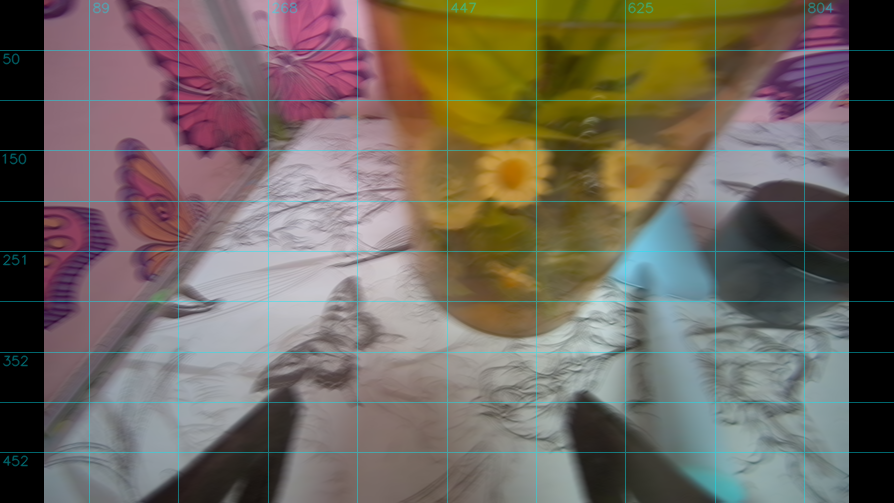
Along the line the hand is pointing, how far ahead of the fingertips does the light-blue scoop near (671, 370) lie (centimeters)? 4.3 centimetres.
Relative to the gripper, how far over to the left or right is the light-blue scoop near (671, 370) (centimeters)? Right 12.6 centimetres.
